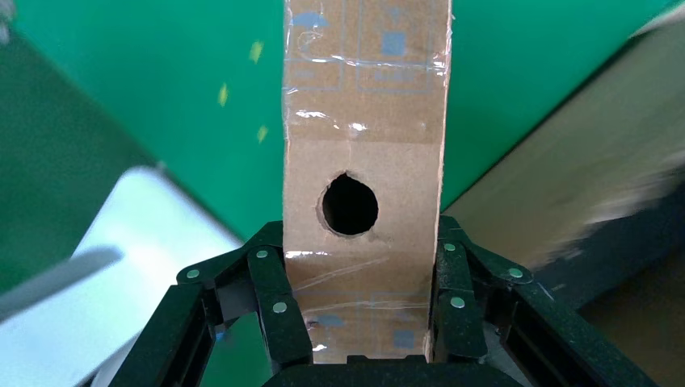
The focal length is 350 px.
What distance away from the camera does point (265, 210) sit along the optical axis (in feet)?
1.31

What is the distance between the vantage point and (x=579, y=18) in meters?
0.29

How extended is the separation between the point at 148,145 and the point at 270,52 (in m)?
0.19

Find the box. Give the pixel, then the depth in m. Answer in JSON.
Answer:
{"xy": [364, 105], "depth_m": 0.108}

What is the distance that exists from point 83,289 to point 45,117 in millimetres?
247

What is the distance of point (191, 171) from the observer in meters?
0.40

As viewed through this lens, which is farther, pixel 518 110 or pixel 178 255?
pixel 178 255

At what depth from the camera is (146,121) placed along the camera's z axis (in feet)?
1.29

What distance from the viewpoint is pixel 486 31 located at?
0.31 m

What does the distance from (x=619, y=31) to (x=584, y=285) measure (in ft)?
0.79

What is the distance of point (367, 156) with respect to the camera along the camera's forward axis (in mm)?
111

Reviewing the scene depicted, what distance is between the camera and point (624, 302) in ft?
1.17

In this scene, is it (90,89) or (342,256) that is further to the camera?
(90,89)

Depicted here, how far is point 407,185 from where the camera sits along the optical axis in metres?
0.11

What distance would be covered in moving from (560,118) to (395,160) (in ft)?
0.89

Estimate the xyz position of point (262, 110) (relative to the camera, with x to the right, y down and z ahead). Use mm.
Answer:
(-84, -90, 361)

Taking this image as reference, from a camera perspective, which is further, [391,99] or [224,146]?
[224,146]

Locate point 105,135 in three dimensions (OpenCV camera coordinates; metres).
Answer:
(-0.314, -0.082, 0.458)
